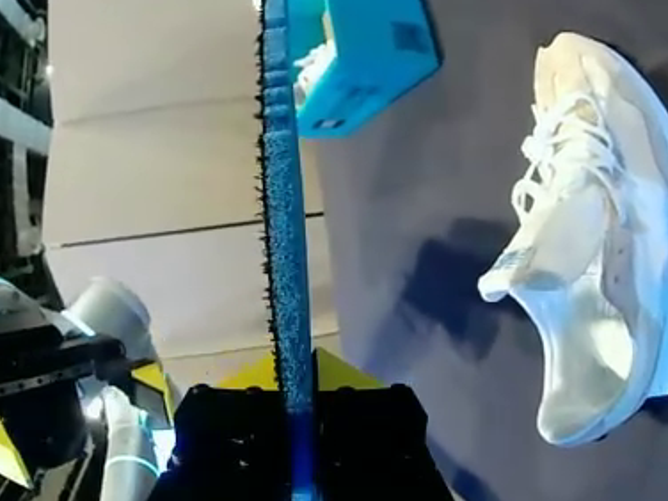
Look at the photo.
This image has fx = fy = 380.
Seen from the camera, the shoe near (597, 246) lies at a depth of 15.7 cm.
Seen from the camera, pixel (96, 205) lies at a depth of 146.9 cm.
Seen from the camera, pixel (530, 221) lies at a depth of 20.1 cm.
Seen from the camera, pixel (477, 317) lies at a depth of 44.2 cm.
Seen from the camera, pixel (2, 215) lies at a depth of 406.7 cm.
